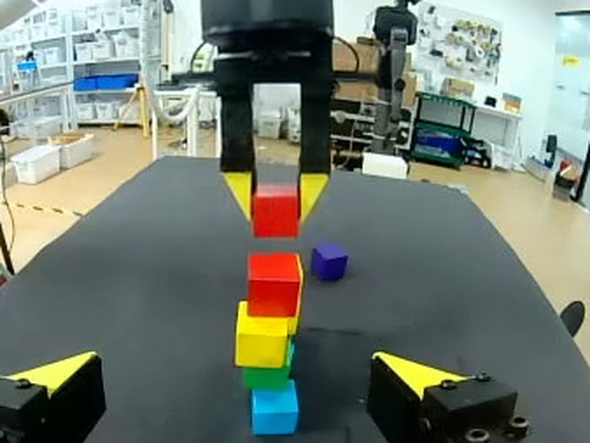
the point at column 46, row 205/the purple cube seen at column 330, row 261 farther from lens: the point at column 46, row 205
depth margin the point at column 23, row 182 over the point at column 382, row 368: 8.1 feet
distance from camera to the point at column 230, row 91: 0.7 feet
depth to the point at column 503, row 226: 8.7 feet
